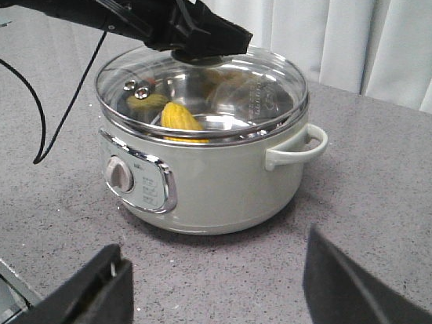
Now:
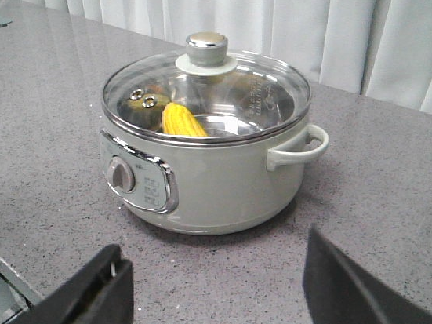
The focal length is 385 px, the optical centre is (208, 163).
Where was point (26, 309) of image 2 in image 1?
[25, 309]
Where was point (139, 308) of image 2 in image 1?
[138, 308]
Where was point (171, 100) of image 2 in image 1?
[170, 99]
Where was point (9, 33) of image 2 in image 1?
[9, 33]
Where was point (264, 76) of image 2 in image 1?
[263, 75]
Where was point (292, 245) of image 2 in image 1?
[292, 245]
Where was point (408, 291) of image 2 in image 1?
[408, 291]
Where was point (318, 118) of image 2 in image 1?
[318, 118]
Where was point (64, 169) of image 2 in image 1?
[63, 169]
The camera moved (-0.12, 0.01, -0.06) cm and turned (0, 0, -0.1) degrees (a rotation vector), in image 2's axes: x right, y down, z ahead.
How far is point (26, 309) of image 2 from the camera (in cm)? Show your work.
Match in image 1: (25, 309)
Lens distortion: small
Without the rotation = (25, 309) rotated by (0, 0, 0.1) degrees = (25, 309)
Parallax in x = 25 - 26 = -1 px, too small to triangulate
Estimated depth ≈ 43.8 cm
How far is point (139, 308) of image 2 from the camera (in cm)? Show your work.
Match in image 1: (138, 308)
Lens distortion: small
Without the rotation = (138, 308) rotated by (0, 0, 0.1) degrees = (138, 308)
Parallax in x = 138 - 139 = -1 px, too small to triangulate
Estimated depth ≈ 36.9 cm
